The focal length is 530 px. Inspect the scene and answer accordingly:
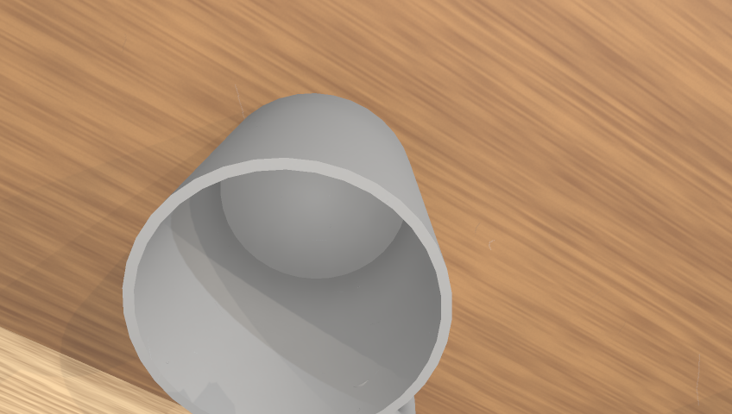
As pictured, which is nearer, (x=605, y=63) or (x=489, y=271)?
(x=605, y=63)

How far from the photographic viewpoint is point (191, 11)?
0.21 metres

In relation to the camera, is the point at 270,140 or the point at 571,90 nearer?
the point at 270,140

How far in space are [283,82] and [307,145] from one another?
8.9 cm

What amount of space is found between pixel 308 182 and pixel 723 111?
0.18 meters

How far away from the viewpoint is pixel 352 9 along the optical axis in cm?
21.2

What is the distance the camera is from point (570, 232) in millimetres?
249

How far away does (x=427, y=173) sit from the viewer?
23.7cm

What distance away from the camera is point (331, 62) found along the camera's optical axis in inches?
8.64

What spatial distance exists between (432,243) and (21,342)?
0.779ft

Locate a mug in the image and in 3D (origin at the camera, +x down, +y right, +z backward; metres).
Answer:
(293, 271), at (0.030, -0.034, -0.249)

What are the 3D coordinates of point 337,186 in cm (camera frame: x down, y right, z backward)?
(-0.9, -1.2, -23.4)

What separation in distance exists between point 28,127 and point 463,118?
18.6 centimetres

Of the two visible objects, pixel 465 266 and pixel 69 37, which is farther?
pixel 465 266

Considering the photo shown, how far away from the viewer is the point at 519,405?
0.28 meters

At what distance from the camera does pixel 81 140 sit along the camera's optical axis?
22.9 centimetres

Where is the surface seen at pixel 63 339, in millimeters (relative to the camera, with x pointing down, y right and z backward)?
(66, -150, -264)

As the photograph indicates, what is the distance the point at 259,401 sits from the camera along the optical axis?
0.557 feet
